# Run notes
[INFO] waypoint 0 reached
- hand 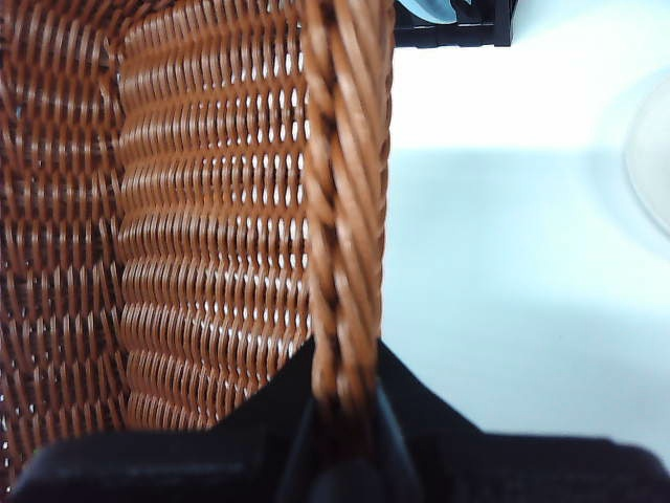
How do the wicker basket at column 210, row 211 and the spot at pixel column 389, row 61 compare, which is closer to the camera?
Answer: the spot at pixel column 389, row 61
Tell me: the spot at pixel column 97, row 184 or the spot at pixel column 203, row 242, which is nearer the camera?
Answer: the spot at pixel column 203, row 242
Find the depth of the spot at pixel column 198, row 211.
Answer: 21.7 cm
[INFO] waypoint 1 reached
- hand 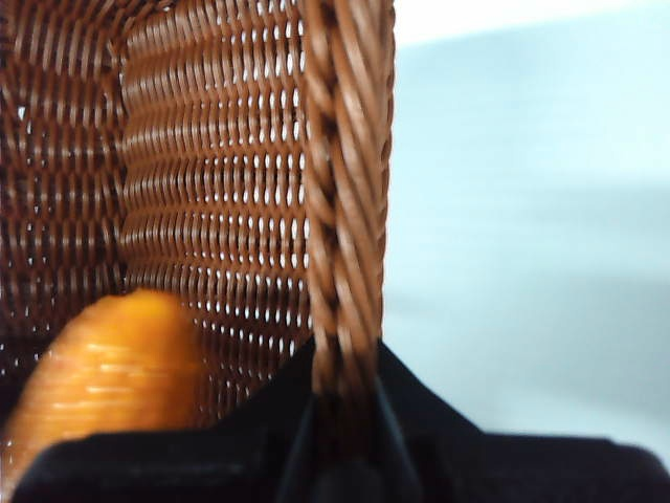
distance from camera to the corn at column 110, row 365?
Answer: 15.1 cm
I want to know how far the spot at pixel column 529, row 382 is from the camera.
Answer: 25.2 cm
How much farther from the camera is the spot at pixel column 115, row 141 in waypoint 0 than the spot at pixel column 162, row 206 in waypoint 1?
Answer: 4.4 cm
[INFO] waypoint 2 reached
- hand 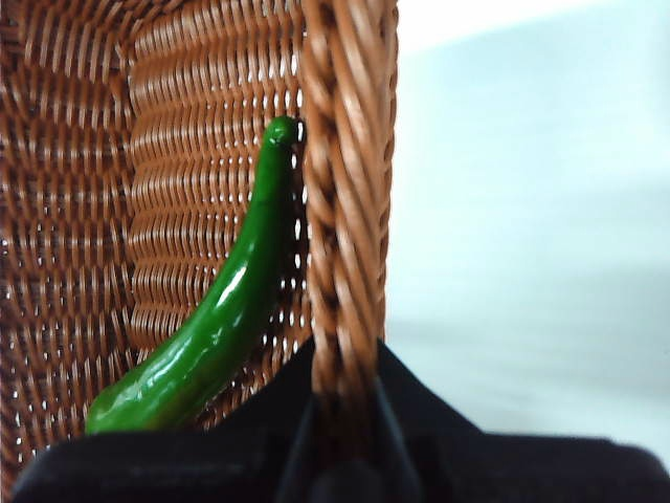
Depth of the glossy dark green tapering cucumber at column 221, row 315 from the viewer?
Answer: 16.5 cm
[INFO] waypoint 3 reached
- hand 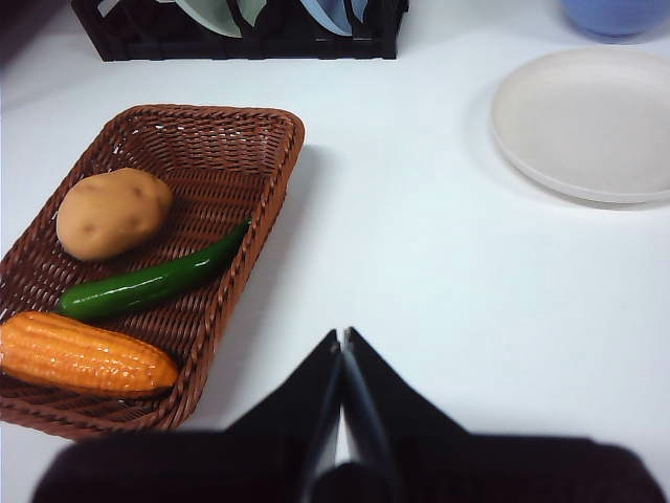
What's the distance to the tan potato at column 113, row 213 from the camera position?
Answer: 35.2 cm
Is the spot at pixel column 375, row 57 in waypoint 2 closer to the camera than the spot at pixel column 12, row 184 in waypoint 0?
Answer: yes
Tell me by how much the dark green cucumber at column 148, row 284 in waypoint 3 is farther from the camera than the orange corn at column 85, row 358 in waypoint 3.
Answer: 4.8 cm
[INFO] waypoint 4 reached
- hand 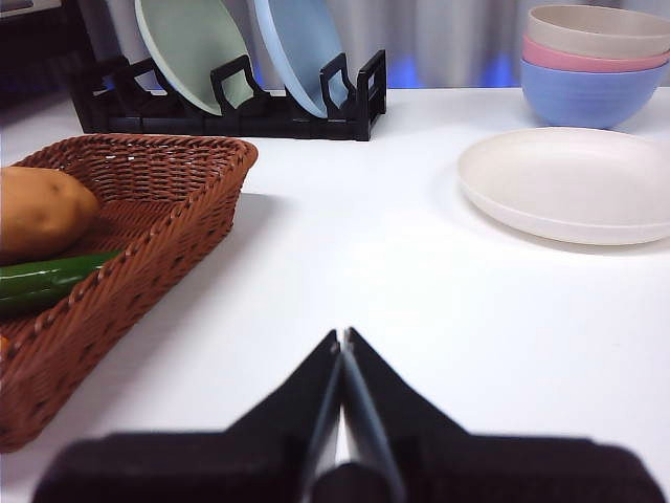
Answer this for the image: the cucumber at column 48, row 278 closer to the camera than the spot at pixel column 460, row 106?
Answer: yes
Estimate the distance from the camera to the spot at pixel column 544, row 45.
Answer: 47.4 cm
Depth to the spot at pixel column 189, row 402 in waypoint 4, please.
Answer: 24.5 cm
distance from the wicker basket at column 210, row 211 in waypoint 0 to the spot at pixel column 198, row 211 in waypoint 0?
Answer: 0.8 cm
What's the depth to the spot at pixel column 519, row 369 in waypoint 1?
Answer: 25.5 cm
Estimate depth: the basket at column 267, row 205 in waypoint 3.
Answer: 34.8 cm
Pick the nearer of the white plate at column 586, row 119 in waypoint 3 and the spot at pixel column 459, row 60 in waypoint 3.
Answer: the white plate at column 586, row 119 in waypoint 3
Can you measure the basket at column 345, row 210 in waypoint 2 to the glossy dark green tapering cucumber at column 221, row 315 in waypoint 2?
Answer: 8.6 cm
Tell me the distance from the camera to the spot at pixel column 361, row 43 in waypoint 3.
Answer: 54.2 cm
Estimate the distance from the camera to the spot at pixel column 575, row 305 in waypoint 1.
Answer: 25.2 cm
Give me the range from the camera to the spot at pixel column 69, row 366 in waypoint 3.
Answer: 29.3 cm
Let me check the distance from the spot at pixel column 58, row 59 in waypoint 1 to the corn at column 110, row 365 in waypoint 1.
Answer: 15.2 cm
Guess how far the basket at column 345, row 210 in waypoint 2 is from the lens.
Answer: 9.7 cm
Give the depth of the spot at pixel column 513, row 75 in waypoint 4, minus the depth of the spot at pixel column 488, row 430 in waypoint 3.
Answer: 42.0 cm
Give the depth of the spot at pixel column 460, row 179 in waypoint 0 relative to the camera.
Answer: 40.8 cm
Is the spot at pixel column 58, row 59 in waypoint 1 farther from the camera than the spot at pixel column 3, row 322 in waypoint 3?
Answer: no
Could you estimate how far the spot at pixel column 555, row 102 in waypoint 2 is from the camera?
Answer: 30.1 cm
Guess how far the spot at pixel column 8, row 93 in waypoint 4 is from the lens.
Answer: 79.0 cm
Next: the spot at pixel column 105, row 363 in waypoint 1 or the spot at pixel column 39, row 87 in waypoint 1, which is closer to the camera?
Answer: the spot at pixel column 105, row 363 in waypoint 1
